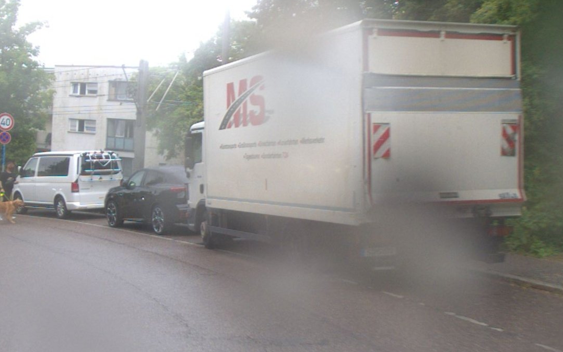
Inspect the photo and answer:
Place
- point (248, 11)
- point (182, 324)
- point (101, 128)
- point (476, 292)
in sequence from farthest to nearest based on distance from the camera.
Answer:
point (101, 128)
point (248, 11)
point (476, 292)
point (182, 324)

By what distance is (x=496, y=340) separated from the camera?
26.2 ft

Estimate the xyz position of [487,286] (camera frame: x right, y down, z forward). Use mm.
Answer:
(2731, 1408, 11411)

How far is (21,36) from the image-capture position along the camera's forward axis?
99.8ft

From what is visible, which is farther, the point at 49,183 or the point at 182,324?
the point at 49,183

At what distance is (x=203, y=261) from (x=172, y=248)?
2.56 metres

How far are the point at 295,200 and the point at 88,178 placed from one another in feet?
44.1

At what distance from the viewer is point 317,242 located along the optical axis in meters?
12.8

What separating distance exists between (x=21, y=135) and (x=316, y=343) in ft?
80.7

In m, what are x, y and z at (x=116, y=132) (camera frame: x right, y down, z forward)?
(-12.75, -3.17, 64.49)

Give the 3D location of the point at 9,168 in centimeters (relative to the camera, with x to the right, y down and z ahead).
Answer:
(-817, -22, 2486)

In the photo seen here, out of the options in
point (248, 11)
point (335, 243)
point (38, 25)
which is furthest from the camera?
point (248, 11)

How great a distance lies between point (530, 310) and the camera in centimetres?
966

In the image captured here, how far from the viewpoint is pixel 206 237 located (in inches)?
670

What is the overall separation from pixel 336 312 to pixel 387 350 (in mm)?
1969

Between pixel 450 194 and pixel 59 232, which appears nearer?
pixel 450 194

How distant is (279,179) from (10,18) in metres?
19.6

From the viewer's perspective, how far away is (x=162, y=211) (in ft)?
64.4

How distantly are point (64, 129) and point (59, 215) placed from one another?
138 feet

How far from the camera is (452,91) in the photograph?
11.6 metres

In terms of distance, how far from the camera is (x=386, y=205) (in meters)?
10.9

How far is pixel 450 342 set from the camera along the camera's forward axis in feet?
26.2

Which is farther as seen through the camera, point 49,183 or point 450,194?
point 49,183
